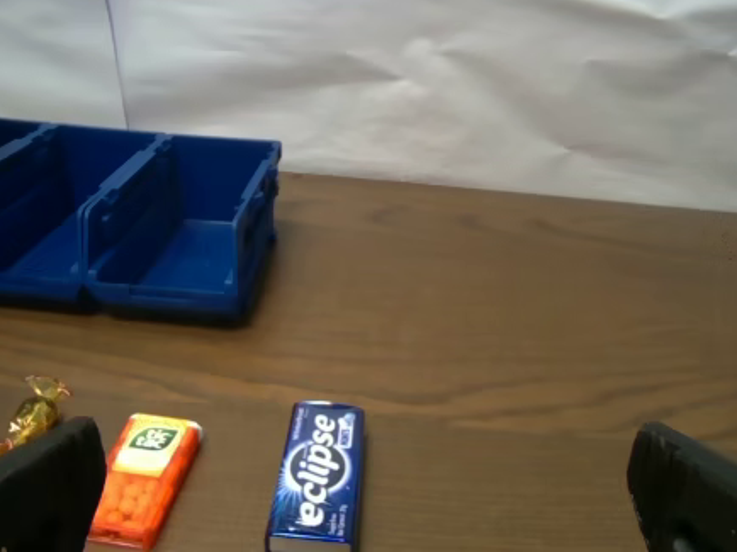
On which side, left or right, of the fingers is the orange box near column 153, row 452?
left

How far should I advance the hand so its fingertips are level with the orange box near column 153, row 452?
about 11.7 centimeters

